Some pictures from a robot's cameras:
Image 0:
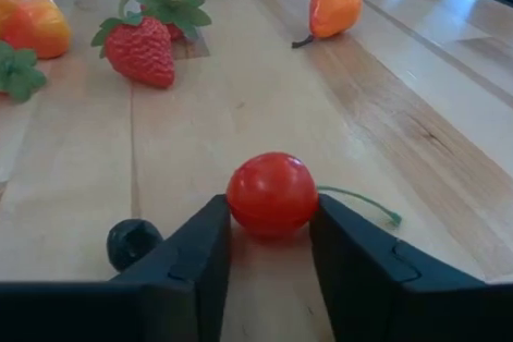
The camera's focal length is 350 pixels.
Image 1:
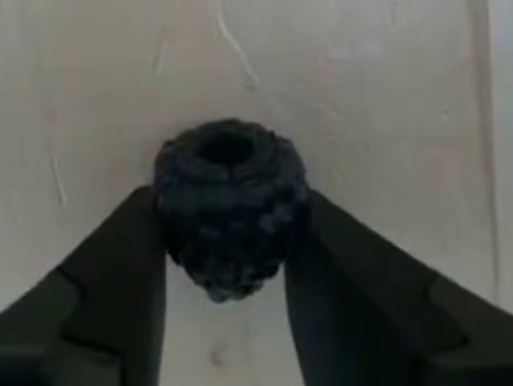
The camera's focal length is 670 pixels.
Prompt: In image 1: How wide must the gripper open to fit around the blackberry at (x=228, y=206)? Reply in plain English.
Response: From the image, the width of the blackberry at (x=228, y=206) is estimated at 0.020 m.

